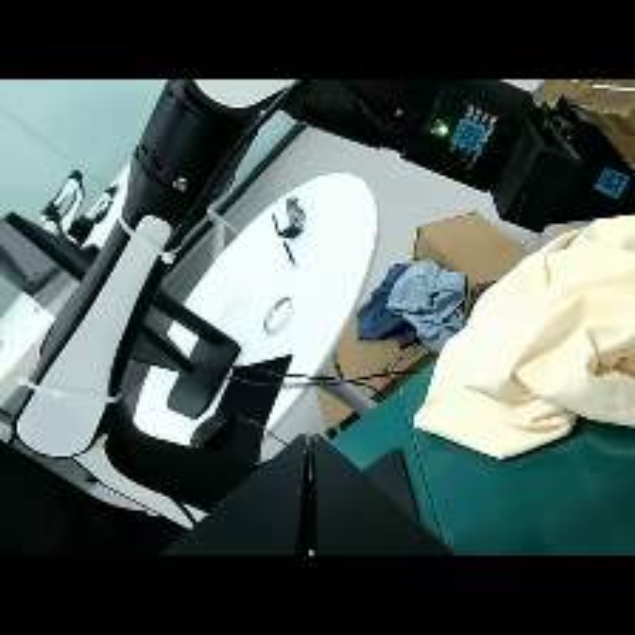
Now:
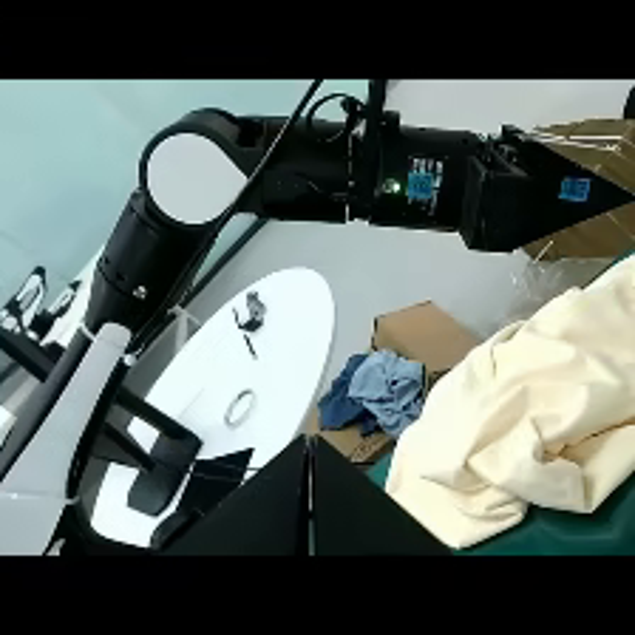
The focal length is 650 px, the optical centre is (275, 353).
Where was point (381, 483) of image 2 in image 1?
[423, 390]
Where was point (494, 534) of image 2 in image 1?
[539, 445]
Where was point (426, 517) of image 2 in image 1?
[468, 427]
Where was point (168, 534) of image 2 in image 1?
[208, 435]
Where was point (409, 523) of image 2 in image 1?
on the gripper
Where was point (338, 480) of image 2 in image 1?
on the gripper
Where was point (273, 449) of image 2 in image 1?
[312, 357]
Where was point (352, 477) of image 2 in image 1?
on the gripper
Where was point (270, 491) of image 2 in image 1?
on the gripper
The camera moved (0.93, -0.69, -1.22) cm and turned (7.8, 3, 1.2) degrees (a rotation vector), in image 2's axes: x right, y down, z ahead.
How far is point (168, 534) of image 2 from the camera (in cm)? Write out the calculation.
Same point in image 1: (208, 435)
Lens distortion: small
Corrected for the turn = (208, 435) rotated by (-7.8, -3, -1.2) degrees = (174, 530)
Parallax in x = 174 - 168 = 6 px, too small to triangulate
Estimated depth ≈ 102.3 cm
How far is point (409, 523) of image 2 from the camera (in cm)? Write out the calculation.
Same point in image 1: it moves with the camera, so can't triangulate
Estimated depth ≈ 11.3 cm
